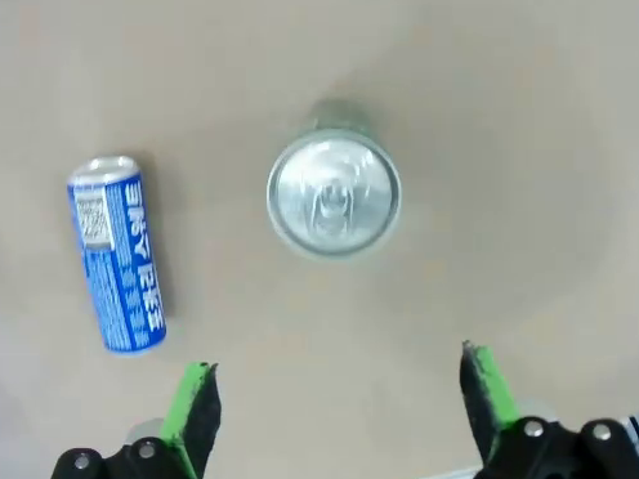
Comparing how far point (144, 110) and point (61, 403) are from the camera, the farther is point (61, 403).
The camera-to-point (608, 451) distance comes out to eight centimetres.
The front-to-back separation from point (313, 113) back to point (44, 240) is five centimetres.
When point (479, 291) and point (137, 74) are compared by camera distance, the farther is point (479, 291).
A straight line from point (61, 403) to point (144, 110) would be thirty-three centimetres long.
